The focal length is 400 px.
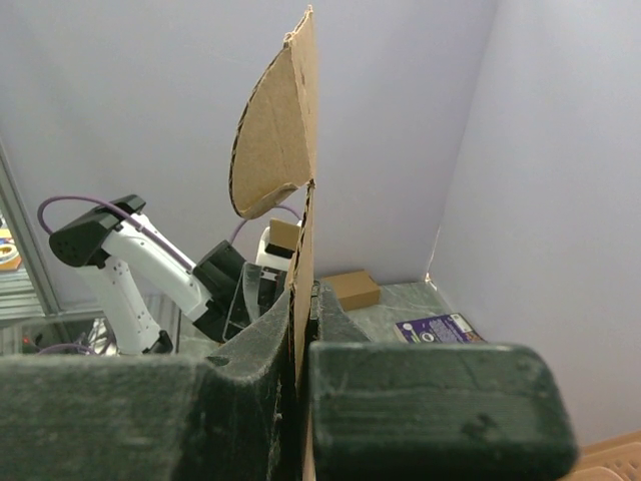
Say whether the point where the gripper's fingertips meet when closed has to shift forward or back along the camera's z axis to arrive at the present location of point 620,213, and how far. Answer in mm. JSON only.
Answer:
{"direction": "forward", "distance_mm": 472}

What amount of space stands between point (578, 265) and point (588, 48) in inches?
14.51

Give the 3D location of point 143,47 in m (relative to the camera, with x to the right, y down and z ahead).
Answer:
(-0.343, -0.354, 0.726)

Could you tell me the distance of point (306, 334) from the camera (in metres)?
0.097

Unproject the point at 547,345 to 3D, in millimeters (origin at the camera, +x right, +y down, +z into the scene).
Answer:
(445, 218, 792)

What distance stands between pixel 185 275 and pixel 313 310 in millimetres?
532

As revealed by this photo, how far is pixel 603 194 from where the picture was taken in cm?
64.5

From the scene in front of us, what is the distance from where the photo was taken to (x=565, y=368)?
0.751m

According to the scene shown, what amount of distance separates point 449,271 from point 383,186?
32.1 centimetres

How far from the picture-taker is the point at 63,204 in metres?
0.846

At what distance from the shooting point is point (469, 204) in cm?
100.6

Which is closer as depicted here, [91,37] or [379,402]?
[379,402]

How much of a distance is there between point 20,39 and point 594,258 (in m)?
1.061

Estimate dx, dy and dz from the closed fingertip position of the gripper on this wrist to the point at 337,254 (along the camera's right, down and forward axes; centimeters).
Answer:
(2.8, 2.9, 95.8)

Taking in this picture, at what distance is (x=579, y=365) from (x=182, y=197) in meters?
0.885

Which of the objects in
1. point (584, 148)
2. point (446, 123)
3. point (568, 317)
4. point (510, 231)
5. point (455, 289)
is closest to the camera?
point (584, 148)

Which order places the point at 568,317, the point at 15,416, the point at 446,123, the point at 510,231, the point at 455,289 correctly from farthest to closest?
the point at 455,289, the point at 446,123, the point at 510,231, the point at 568,317, the point at 15,416

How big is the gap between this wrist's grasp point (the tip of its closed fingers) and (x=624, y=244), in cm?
66.7

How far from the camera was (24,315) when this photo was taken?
3.107ft

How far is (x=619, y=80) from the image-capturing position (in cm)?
60.3

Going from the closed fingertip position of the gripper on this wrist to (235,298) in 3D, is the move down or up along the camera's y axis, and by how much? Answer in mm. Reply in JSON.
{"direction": "down", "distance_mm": 57}

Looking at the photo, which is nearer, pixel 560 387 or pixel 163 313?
pixel 560 387

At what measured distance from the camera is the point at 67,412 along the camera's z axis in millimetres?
31

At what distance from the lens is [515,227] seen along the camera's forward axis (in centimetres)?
85.5

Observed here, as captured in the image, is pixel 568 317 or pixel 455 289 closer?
pixel 568 317

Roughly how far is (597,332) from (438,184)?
0.525 meters

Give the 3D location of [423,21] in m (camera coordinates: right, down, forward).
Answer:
(0.200, -0.454, 0.822)
